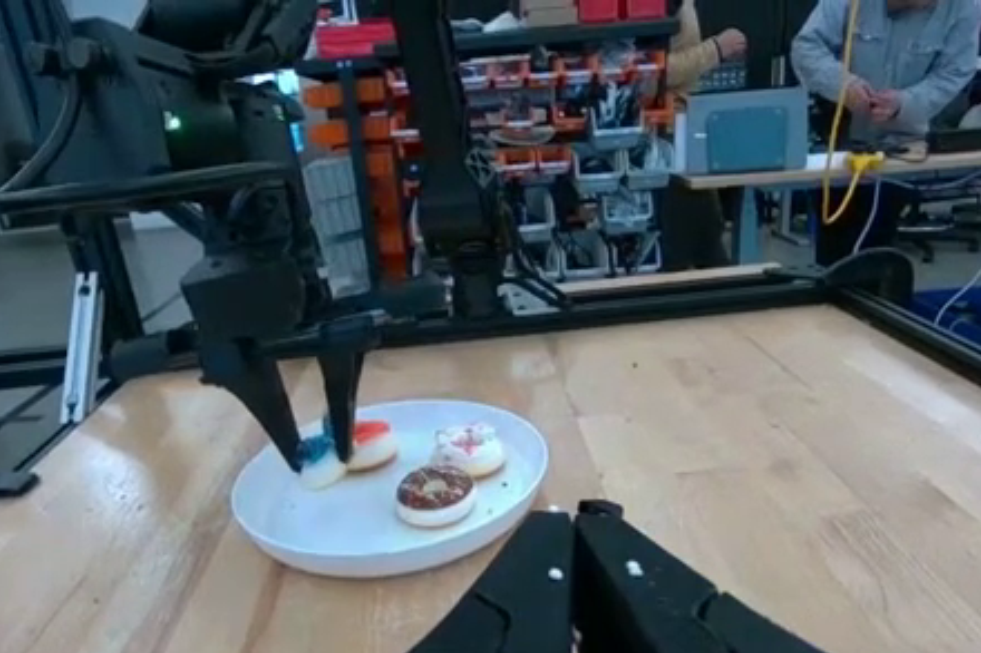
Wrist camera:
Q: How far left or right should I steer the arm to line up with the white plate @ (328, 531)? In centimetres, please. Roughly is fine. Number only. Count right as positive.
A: -11
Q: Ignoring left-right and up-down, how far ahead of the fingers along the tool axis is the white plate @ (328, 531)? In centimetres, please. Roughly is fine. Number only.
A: 27
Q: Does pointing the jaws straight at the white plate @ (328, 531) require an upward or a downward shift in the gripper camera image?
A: down
